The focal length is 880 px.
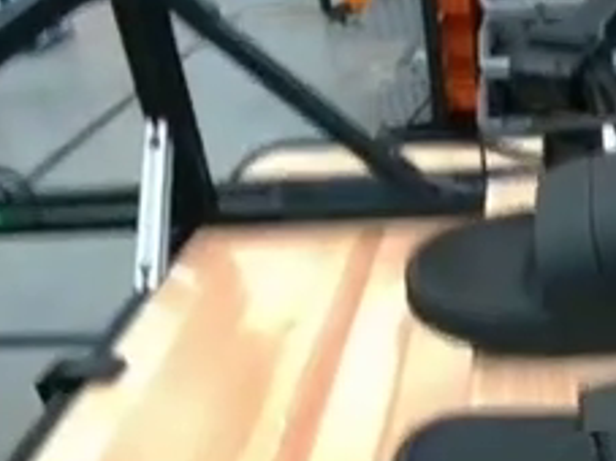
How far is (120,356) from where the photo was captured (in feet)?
2.222

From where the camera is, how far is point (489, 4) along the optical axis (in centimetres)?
222.6

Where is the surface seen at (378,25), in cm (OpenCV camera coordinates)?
(22.2, -61.4, 271.7)

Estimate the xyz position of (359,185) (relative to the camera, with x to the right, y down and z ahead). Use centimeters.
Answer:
(5.0, -4.1, 82.5)

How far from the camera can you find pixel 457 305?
0.347 metres

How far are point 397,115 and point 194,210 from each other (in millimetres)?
1971

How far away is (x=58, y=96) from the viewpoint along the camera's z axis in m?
3.753

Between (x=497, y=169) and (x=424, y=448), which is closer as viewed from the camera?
(x=424, y=448)

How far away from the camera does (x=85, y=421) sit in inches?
24.36

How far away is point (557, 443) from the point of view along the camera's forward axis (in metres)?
0.254

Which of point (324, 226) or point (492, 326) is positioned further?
point (324, 226)

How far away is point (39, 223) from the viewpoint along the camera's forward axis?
905 mm

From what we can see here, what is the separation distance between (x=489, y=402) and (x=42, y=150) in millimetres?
2937

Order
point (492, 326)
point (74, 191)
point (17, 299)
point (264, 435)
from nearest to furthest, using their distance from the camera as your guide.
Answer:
point (492, 326)
point (264, 435)
point (74, 191)
point (17, 299)

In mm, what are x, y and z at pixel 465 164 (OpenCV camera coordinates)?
(151, -64, 838)

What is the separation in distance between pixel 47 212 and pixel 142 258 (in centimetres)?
16.1

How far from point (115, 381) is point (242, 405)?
0.352ft

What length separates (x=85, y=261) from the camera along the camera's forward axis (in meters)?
2.650

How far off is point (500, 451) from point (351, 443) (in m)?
0.293

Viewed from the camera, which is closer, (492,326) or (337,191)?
(492,326)

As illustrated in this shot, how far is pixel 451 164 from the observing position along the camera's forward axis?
841mm

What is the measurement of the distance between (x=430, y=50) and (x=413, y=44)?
0.059m

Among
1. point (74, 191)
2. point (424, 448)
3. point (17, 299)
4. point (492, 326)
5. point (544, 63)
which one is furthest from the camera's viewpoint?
point (17, 299)
